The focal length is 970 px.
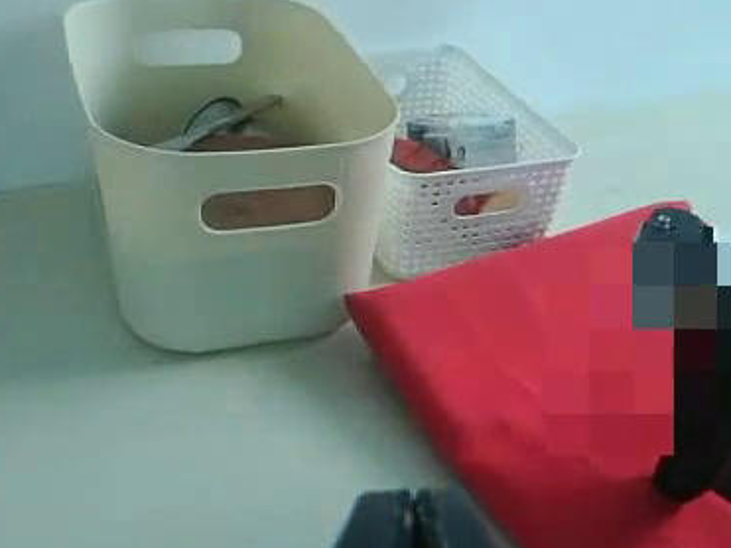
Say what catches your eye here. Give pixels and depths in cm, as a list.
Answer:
- red cloth (534, 369): 59.4 cm
- white lattice basket (475, 209): 66.7 cm
- cream bin (221, 251): 54.9 cm

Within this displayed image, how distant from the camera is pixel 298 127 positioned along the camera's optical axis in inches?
28.93

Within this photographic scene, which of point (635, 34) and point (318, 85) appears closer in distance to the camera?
point (318, 85)

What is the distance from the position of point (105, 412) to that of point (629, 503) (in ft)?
0.957

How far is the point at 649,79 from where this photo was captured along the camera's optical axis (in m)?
0.967

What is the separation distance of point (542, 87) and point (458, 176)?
1.023 ft

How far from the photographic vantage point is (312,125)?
2.370 feet

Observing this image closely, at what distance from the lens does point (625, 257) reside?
27.68 inches

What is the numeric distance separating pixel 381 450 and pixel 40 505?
177 mm

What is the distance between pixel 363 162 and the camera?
0.551 m

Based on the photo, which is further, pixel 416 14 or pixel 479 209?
pixel 416 14

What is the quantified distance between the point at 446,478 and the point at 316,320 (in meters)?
0.141

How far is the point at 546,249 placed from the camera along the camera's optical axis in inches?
27.48

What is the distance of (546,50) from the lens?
893 millimetres

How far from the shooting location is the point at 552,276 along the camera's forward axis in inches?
26.53

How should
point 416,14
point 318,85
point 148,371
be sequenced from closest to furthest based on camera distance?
point 148,371
point 318,85
point 416,14

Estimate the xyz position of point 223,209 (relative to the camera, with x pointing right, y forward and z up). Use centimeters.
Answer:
(-8.0, 55.4, 3.6)

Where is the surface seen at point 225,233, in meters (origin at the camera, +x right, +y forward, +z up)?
(-0.077, 0.541, 0.022)
